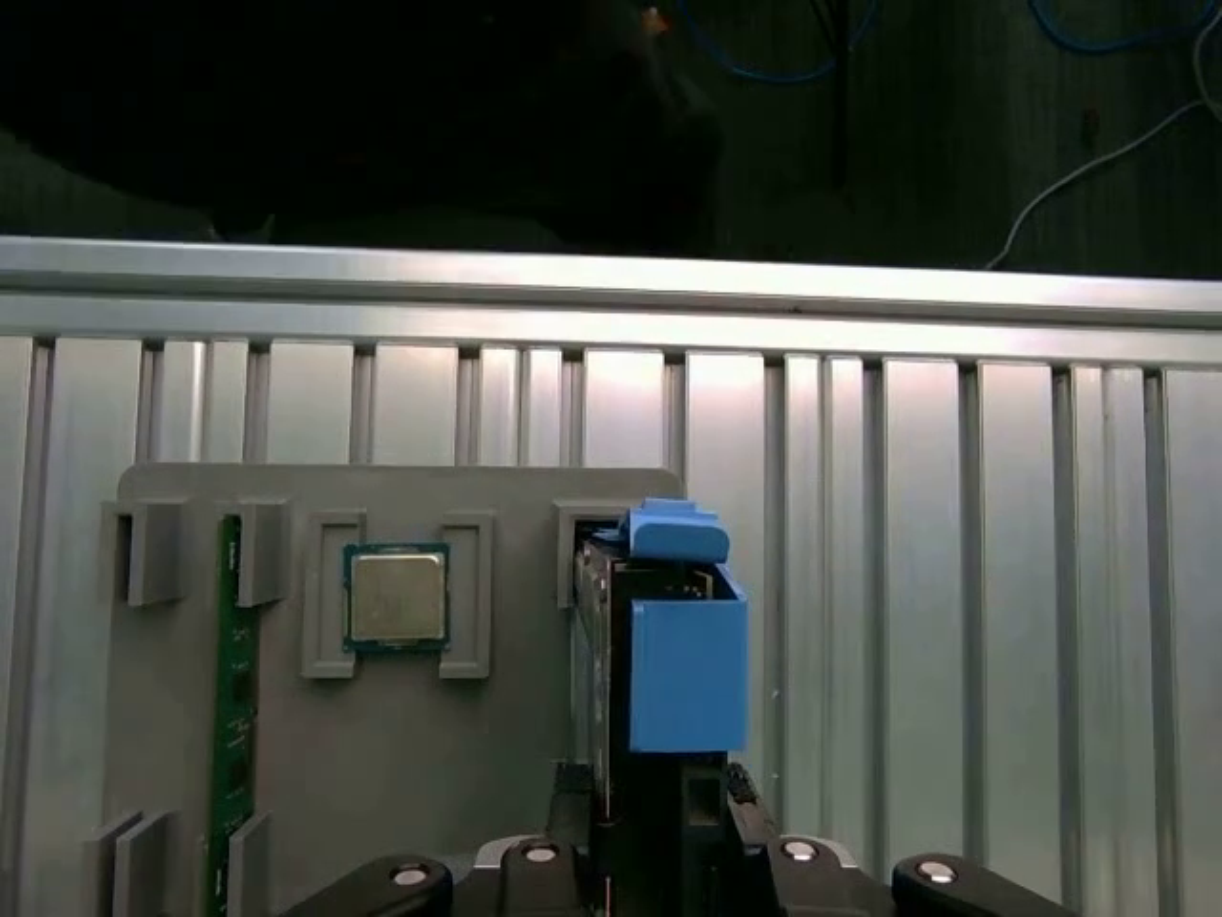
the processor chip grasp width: 0.033 meters
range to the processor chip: 0.260 meters
